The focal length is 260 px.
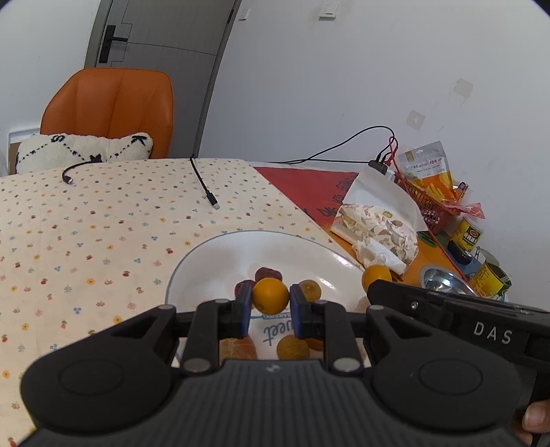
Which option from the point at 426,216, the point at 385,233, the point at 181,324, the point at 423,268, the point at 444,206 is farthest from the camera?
the point at 426,216

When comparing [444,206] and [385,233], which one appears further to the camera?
[444,206]

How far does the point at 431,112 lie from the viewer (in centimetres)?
62.1

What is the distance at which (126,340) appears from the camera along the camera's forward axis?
0.207 feet

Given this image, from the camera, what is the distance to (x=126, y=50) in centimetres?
102.6

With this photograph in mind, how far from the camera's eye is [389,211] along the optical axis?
0.365 metres

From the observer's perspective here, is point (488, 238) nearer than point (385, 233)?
No

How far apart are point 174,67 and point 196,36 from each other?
9.84 inches

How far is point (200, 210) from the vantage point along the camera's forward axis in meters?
0.343

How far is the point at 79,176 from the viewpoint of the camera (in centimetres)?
31.9

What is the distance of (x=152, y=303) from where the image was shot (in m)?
0.199

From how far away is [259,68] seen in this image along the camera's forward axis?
3.862 ft

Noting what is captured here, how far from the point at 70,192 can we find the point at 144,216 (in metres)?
0.134

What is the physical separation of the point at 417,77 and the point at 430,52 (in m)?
0.113

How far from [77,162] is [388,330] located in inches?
31.12

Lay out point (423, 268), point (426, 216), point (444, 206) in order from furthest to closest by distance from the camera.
1. point (426, 216)
2. point (444, 206)
3. point (423, 268)

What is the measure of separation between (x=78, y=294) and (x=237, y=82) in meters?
1.487

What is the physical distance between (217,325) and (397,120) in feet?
2.826

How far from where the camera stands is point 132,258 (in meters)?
0.231

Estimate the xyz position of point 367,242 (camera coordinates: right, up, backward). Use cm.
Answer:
(13.0, -1.8, -33.4)

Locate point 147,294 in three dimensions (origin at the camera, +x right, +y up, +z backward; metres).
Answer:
(-0.111, -0.058, -0.204)

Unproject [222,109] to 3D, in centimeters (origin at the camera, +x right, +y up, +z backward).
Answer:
(-31.6, 76.5, -148.0)

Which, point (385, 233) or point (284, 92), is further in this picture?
point (284, 92)
